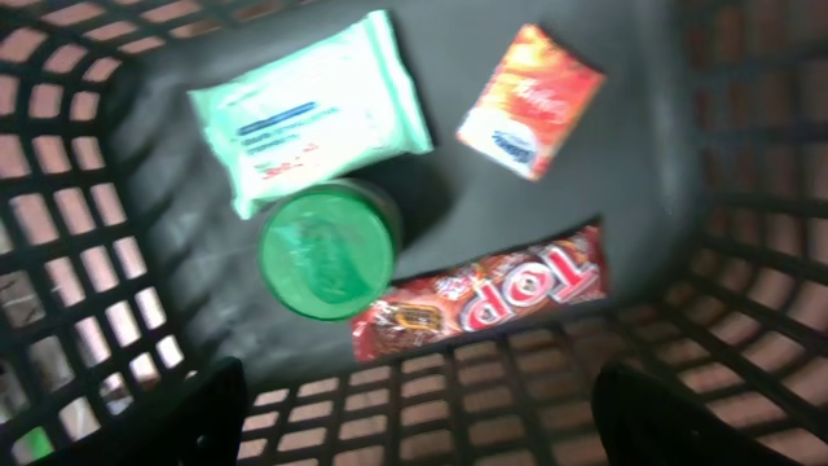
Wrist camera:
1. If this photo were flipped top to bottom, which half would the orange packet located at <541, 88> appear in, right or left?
Right.
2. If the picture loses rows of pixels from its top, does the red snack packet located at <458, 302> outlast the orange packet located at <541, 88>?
Yes.
